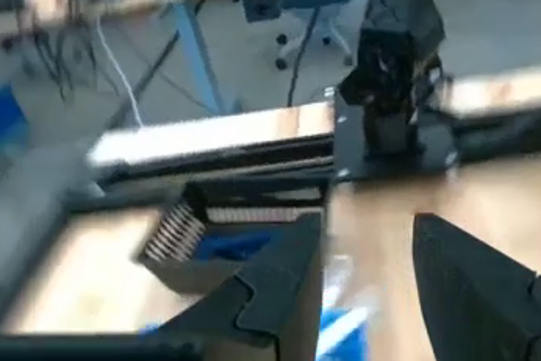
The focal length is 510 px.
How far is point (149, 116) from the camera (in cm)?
272.9
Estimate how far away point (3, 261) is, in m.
1.901
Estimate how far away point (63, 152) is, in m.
2.571
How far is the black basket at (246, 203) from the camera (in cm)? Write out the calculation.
Real size ≈ 14.3 cm
Opposite edges: (151, 271), (282, 178)
Apparent size = √((282 - 151)² + (271 - 178)²) = 161 px
Distance = focal length × real size / apparent size = 510 × 14.3 / 161 = 45.3 cm
